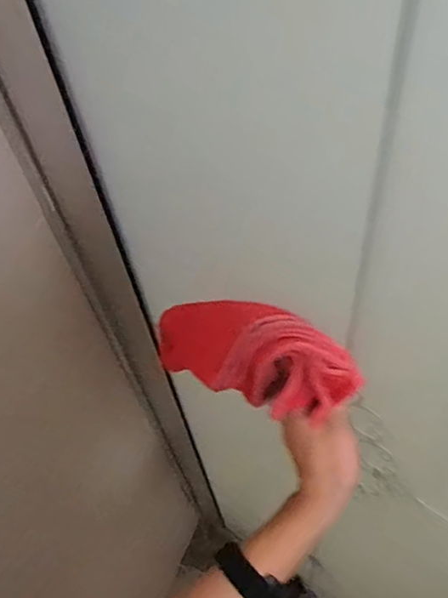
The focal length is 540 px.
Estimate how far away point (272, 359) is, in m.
0.422
